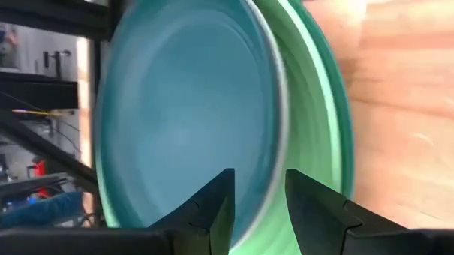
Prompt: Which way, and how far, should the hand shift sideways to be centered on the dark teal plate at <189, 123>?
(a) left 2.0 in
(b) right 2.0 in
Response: a

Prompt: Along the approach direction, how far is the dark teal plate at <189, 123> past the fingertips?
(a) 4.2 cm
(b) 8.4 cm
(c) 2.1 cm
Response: b

